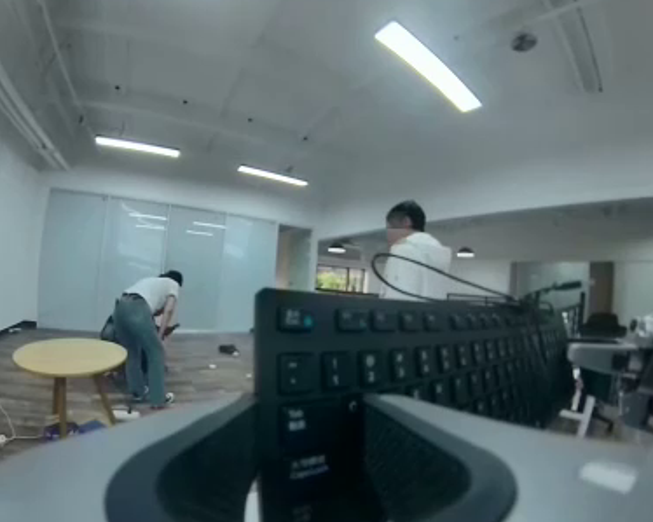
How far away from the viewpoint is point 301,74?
2.807 meters

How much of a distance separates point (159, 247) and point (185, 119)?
201.9 cm

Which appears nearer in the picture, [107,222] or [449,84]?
[449,84]

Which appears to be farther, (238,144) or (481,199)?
(238,144)

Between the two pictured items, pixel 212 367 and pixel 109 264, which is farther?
pixel 109 264

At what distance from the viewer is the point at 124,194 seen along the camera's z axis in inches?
137.76

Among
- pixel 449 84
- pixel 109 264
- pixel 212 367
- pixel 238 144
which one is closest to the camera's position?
pixel 449 84

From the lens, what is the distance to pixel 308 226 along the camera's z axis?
5509 millimetres

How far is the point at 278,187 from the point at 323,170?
3.257ft

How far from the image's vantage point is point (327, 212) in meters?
5.451

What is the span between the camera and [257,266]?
4817 mm

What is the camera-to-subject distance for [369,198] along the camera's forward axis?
4522 mm

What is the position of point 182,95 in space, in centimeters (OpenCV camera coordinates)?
(-188.1, -226.5, 296.1)

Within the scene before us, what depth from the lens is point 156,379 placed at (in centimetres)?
171.0

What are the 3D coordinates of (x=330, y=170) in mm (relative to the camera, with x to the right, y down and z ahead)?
(102, -1853, 5284)

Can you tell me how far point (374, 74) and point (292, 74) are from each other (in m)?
0.959

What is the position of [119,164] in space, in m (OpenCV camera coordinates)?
(-3.279, -1.601, 3.440)

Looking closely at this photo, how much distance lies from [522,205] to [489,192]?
1.433ft

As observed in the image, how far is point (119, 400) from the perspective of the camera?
5.132 feet

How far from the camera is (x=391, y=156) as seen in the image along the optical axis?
4.166 m

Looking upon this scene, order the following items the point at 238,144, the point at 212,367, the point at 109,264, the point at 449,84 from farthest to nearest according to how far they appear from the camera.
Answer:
1. the point at 238,144
2. the point at 109,264
3. the point at 212,367
4. the point at 449,84

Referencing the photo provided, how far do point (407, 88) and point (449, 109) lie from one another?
64.2 centimetres

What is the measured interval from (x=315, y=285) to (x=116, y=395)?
4.241 m
